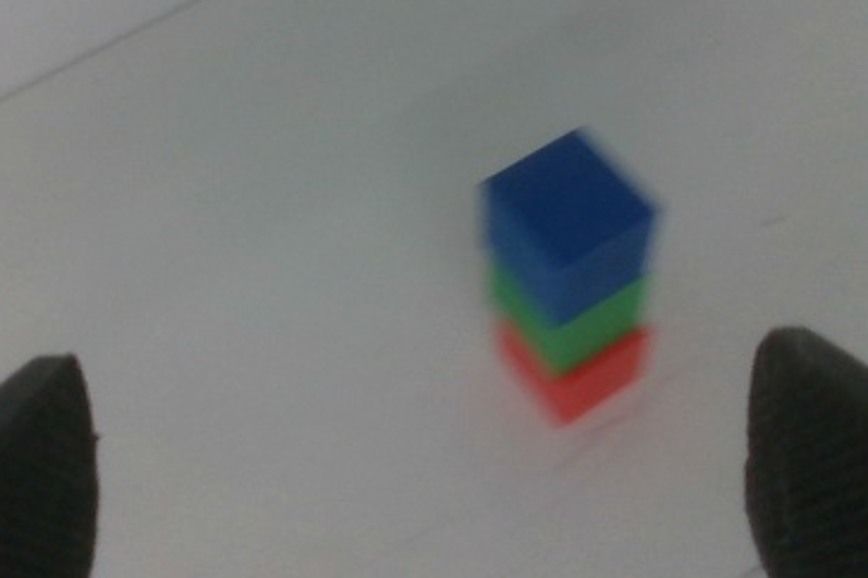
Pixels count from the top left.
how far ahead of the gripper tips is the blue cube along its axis 28 centimeters.
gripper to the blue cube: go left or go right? Right.
